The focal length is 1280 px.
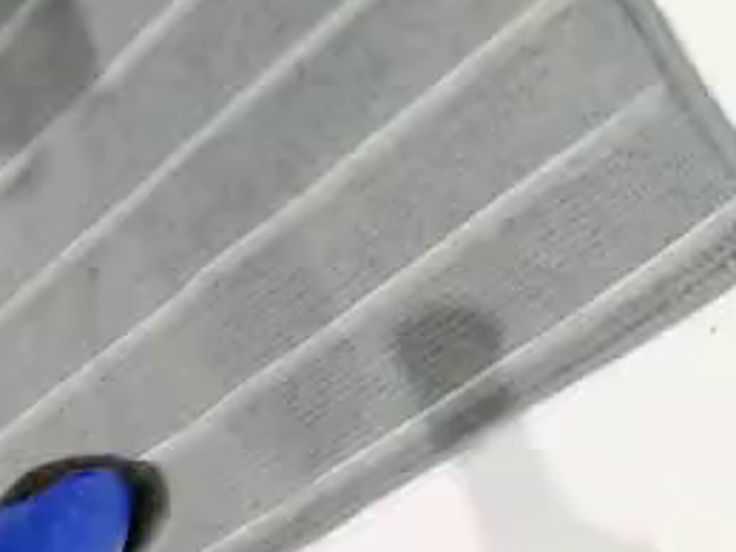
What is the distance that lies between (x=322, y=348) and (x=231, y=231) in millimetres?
32

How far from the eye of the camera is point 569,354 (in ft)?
0.78

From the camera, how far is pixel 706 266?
0.23 meters

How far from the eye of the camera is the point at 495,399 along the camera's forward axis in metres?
0.24

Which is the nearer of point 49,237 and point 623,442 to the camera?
point 623,442

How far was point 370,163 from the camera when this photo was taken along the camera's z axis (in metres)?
0.25

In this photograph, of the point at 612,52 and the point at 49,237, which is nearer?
the point at 612,52

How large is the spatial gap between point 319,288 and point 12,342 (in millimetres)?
85

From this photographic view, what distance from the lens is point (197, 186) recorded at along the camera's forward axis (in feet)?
0.89

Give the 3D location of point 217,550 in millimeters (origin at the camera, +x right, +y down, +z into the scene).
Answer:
(-32, 59, 273)

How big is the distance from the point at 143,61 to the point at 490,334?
0.10 meters

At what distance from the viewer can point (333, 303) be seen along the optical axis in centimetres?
25.9

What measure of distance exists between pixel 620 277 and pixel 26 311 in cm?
14.0

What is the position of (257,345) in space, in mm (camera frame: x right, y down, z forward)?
(-23, 14, 267)

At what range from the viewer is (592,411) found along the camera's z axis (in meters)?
0.24

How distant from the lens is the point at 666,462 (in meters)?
0.23

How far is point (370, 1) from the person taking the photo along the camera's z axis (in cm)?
25.3

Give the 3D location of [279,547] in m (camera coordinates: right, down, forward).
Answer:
(-0.018, 0.057, 0.266)

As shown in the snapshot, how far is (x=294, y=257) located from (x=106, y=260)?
0.160 ft
